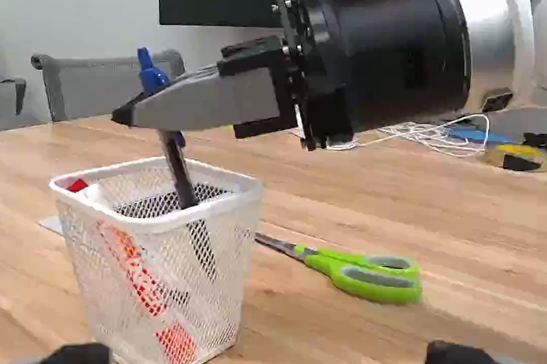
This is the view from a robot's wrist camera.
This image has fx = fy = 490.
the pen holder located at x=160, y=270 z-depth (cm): 24.3
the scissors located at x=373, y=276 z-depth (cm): 40.0
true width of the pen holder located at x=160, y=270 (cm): 10.5
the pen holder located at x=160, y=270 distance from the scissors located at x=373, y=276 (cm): 20.9
